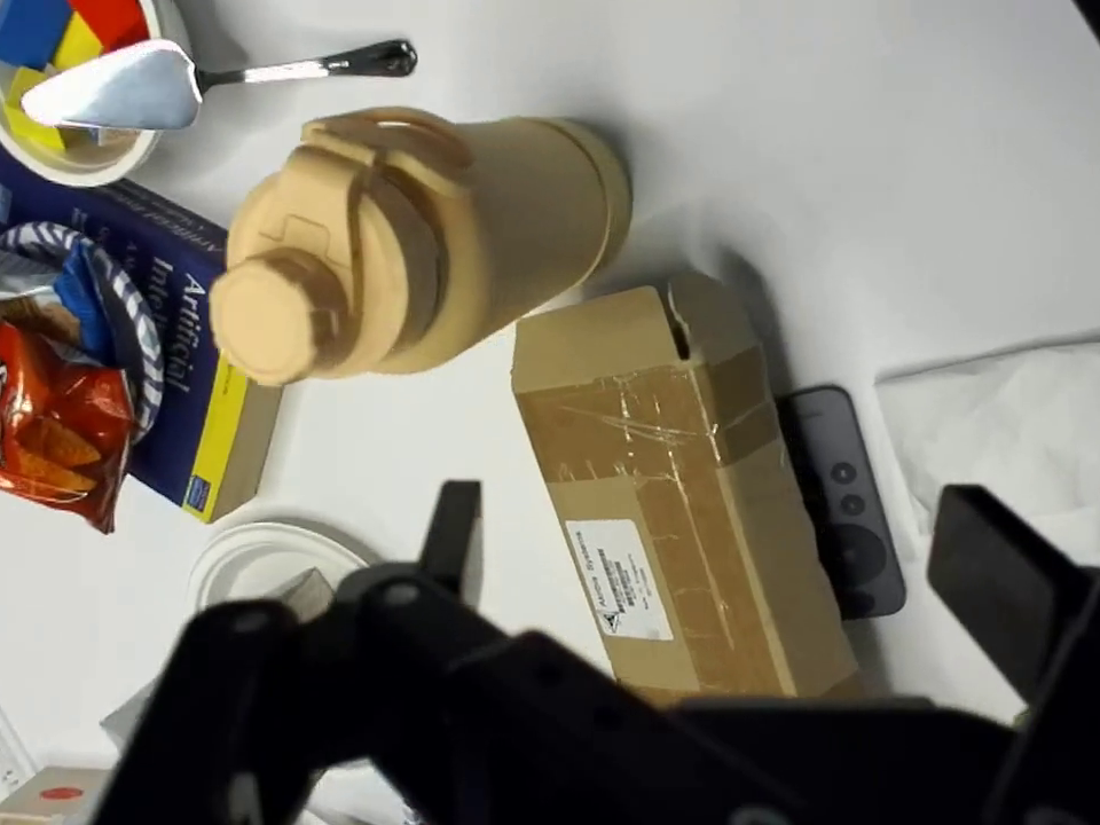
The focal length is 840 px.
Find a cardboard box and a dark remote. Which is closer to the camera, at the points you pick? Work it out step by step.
Cardboard box: at (643, 393), depth ≈ 41.5 cm
Dark remote: at (816, 410), depth ≈ 45.8 cm
Depths: 41.5 < 45.8
Closer: cardboard box
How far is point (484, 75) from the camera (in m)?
0.471
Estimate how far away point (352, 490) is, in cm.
60.4
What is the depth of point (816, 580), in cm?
42.9
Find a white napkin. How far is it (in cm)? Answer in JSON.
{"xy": [1014, 422], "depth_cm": 42.7}
